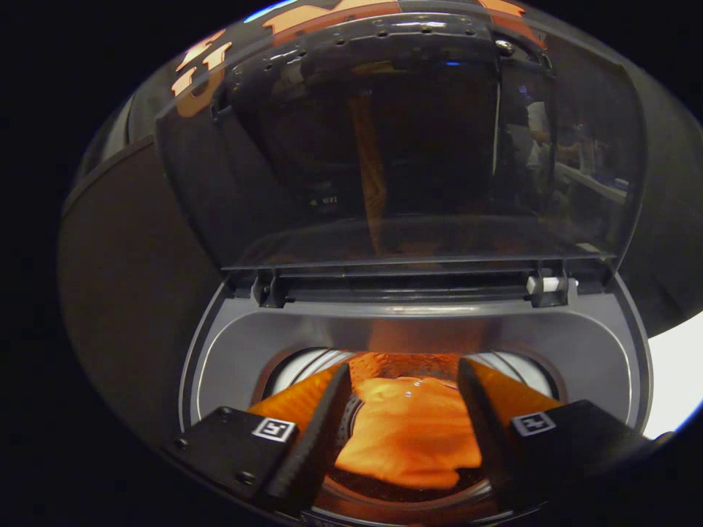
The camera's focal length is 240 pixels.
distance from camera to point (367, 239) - 0.167 meters.
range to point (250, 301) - 0.215 meters.
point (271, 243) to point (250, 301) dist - 0.069 meters.
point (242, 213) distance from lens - 0.185 meters.
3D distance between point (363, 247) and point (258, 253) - 0.100 meters.
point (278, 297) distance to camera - 0.206 meters.
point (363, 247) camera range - 0.172 meters.
